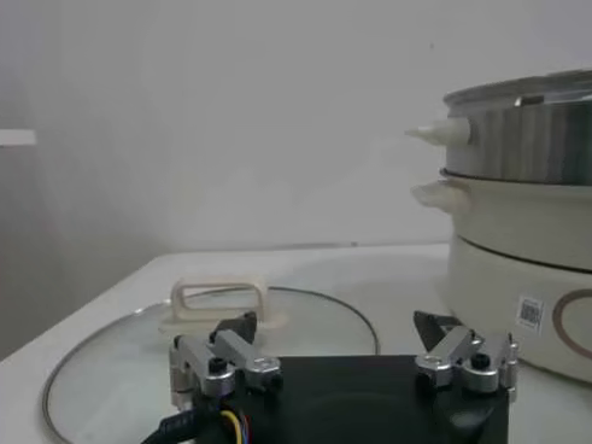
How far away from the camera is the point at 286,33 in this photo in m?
0.656

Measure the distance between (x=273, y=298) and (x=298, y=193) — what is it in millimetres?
266

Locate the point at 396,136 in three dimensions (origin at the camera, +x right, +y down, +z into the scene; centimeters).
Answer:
(17.1, -14.4, 67.3)

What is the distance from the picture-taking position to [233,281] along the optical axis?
0.374 metres

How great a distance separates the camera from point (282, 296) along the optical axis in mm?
506

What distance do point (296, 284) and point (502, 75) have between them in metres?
0.471

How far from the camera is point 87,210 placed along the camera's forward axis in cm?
77.6

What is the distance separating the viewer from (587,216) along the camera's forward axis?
0.250m

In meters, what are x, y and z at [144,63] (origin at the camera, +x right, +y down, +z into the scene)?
(-0.260, -0.272, 0.696)

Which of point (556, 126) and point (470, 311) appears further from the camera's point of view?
point (470, 311)

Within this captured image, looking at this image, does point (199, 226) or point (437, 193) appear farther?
point (199, 226)

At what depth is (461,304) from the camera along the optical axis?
361 mm

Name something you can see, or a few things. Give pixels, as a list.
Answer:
- glass lid (129, 372)

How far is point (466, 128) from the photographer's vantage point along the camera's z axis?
322mm

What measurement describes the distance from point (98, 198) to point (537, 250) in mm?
737

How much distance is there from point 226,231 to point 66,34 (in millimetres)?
432

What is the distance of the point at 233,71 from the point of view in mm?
681

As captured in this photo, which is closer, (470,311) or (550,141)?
(550,141)
